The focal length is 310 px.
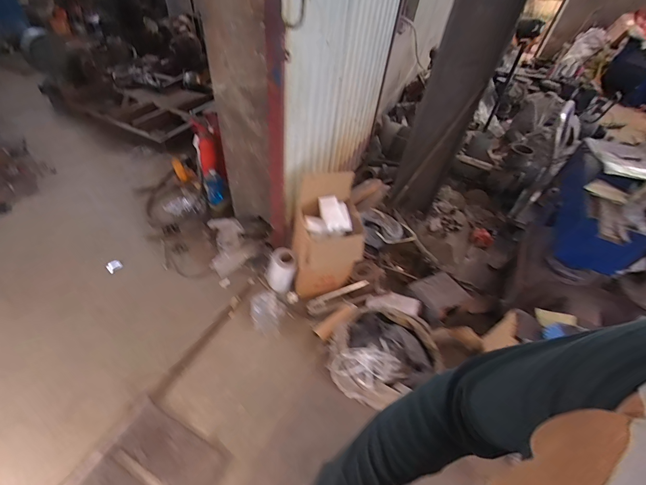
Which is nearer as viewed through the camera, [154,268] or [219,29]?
[219,29]

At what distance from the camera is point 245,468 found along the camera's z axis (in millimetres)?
1206

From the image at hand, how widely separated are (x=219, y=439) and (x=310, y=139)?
1.46 metres

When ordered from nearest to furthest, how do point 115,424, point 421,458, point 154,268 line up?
point 421,458
point 115,424
point 154,268

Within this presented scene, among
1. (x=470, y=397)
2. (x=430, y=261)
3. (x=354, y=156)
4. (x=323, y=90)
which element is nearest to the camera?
(x=470, y=397)

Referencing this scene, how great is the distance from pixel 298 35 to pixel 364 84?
3.099 feet

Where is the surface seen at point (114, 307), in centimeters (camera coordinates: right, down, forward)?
(-112.6, 35.1, 160.3)

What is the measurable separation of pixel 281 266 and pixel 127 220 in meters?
1.16

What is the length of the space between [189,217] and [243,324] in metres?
0.86

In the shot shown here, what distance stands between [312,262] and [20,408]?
4.560 ft

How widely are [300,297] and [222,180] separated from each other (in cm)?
93.5

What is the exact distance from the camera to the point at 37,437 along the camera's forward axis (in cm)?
113.3

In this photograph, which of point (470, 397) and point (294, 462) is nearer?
point (470, 397)

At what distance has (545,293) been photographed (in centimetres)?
153.2

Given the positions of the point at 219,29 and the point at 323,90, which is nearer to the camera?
the point at 219,29

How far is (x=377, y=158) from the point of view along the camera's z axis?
262.4 cm

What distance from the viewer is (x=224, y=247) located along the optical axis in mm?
1798

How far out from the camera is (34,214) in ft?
6.32

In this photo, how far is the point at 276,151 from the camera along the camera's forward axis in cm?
145.7

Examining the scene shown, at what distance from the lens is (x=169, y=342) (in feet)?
4.81

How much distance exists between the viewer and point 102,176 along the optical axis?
83.96 inches

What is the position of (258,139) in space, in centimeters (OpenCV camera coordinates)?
(-32.2, -51.2, 154.7)

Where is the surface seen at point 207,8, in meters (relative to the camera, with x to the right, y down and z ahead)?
(-0.464, -0.936, 1.247)
